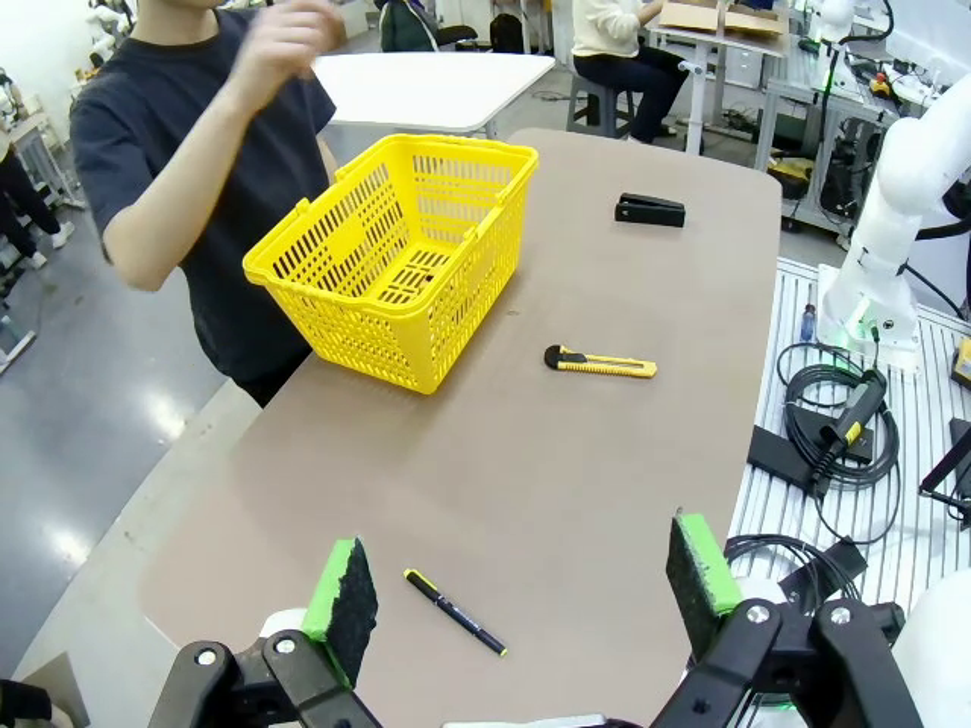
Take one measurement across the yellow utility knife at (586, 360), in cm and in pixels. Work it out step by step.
Actual span ≈ 14.5 cm
Endpoints: (545, 355), (656, 369)
Span in pixels = sqrt((656 - 545)^2 + (369 - 355)^2) = 112 px
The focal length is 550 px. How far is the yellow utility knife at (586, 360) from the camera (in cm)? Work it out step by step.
Distance from the camera = focal length * actual span / span in pixels = 550 * 14.5 / 112 = 71.2 cm
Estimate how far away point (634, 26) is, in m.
2.18
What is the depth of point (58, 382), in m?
2.10
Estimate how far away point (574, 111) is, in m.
2.94
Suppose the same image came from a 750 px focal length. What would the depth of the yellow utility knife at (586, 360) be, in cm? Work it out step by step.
Distance from the camera = focal length * actual span / span in pixels = 750 * 14.5 / 112 = 97.1 cm
